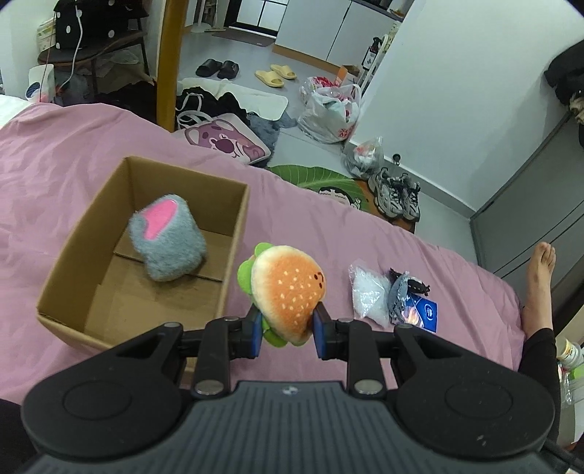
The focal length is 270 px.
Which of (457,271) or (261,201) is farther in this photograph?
(457,271)

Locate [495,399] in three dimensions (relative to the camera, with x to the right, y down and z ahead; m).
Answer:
(0.051, 0.039, 0.044)

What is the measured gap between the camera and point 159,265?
23.1 cm

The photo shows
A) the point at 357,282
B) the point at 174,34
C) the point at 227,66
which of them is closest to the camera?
the point at 357,282

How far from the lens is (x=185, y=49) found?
1612 millimetres

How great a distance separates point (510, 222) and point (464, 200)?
0.33m

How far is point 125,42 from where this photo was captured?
0.73 metres

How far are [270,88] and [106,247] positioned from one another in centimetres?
158.1

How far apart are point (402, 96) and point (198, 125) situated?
35.75 inches

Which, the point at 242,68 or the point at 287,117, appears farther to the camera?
the point at 242,68

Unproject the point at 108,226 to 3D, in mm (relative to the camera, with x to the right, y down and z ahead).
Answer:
(-198, -19, 251)

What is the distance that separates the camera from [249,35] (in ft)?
6.86

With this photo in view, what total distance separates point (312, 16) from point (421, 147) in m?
1.48

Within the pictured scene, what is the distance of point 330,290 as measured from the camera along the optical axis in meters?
0.34

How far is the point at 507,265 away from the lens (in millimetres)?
1008

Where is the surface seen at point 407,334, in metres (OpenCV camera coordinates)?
(0.043, 0.033, 0.089)

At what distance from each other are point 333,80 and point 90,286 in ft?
7.09

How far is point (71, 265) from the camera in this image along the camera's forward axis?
0.610 feet

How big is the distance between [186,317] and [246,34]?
285.2 cm

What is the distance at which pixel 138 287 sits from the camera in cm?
26.7

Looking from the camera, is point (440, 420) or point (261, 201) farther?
point (261, 201)

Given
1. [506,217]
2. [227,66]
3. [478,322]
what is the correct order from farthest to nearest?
[227,66], [506,217], [478,322]

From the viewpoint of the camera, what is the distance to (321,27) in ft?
5.49
